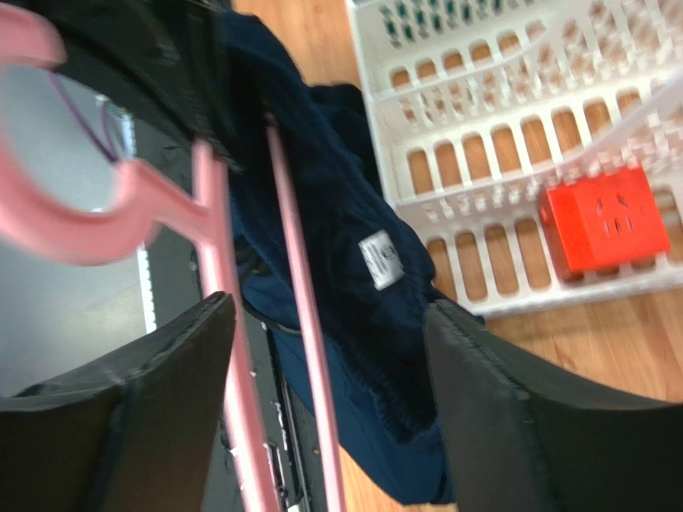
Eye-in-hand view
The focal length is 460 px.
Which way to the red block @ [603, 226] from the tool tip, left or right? Right, that's it.
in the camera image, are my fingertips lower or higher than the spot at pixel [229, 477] The fingertips are higher in the camera image.
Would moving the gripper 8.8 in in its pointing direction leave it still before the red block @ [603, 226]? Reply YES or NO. NO
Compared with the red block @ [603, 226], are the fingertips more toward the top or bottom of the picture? The fingertips are closer to the bottom edge than the red block @ [603, 226].
